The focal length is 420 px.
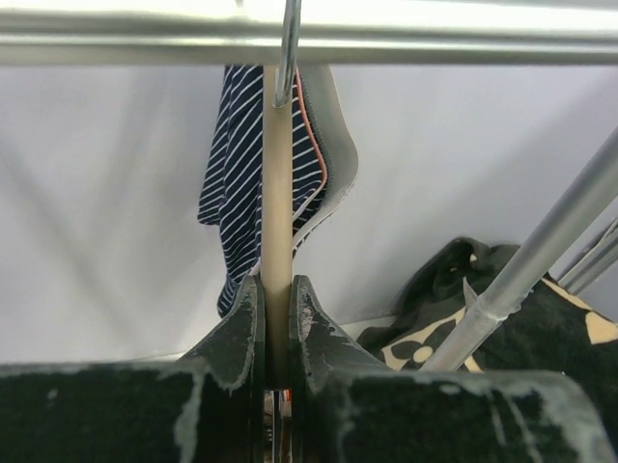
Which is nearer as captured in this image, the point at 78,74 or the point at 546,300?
the point at 78,74

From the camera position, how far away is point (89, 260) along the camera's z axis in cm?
41.5

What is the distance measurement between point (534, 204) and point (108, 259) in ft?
1.903

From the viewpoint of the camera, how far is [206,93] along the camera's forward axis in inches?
13.06

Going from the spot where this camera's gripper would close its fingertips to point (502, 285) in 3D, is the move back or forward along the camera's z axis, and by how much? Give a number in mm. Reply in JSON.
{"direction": "forward", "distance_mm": 125}

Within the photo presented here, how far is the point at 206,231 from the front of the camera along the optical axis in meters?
0.443

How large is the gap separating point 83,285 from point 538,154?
56.6 cm

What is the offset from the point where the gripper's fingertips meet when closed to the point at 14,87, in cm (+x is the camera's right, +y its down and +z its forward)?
(-19.6, -12.0, 12.9)

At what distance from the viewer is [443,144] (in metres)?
0.470

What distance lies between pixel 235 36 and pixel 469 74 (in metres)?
0.370

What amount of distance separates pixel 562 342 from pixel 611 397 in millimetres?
67

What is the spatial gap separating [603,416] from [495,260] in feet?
0.746

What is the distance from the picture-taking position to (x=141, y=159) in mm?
354

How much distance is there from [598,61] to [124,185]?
0.346 m

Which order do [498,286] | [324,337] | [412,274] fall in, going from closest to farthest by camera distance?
[324,337], [498,286], [412,274]

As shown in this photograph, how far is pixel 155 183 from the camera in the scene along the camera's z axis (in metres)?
0.377

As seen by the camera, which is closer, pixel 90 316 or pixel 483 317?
pixel 483 317

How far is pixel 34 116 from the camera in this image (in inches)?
11.69

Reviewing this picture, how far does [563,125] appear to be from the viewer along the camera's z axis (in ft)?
1.685

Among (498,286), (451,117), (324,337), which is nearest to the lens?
(324,337)

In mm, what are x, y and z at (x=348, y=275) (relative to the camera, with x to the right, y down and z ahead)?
(54, 63, 598)

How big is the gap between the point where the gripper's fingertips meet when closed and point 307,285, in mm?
23

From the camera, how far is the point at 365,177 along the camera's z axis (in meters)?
0.467

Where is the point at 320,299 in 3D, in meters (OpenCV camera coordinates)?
(0.015, 0.101, 0.618)

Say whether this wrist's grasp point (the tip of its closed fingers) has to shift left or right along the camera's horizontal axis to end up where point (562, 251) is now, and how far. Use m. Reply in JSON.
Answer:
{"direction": "right", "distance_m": 0.155}

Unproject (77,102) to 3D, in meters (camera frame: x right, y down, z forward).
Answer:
(-0.173, -0.096, 0.301)

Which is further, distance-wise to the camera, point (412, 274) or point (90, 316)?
point (412, 274)
